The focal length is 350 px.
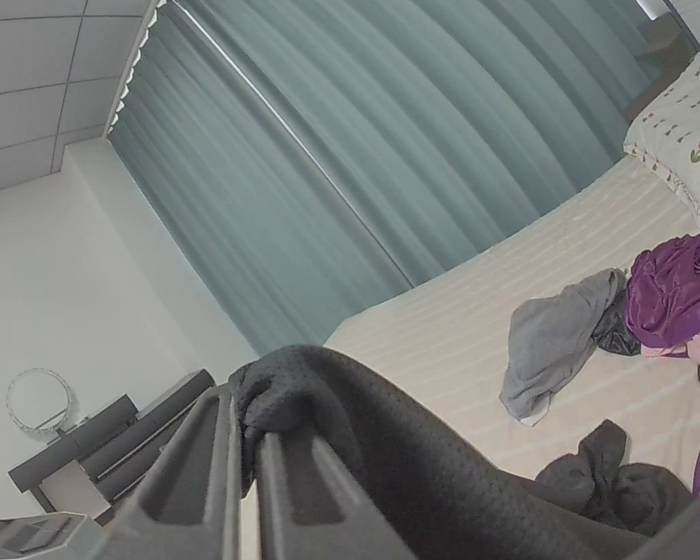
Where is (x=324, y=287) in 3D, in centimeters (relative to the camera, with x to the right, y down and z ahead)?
(-16.4, 5.3, 236.1)

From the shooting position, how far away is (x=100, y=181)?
97.18 inches

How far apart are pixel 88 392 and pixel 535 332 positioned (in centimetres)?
287.0

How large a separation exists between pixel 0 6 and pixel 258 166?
187.5 centimetres

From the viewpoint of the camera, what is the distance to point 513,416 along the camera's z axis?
62.3 cm

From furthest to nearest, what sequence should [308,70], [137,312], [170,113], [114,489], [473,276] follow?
[137,312]
[170,113]
[114,489]
[308,70]
[473,276]

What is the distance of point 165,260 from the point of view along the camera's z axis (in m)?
2.719

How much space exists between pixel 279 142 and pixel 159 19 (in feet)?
4.523

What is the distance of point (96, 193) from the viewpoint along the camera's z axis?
241.7cm

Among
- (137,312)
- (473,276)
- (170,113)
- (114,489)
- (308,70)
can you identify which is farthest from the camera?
(137,312)

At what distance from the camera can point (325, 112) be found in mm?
1761

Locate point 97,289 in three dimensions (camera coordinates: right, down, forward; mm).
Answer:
(-2103, 166, 2489)

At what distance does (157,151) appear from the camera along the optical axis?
2439 mm

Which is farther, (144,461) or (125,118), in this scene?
(125,118)

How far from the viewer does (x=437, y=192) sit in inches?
69.35

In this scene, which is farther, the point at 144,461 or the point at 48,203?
the point at 48,203

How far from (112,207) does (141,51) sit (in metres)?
1.375

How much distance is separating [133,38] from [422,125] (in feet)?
7.296

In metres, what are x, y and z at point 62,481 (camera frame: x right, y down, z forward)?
(-1.757, 1.478, 1.715)

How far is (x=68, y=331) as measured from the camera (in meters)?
2.221

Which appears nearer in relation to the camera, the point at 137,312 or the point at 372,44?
the point at 372,44

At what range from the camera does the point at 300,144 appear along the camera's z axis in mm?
1919

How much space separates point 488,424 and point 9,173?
3.559 m
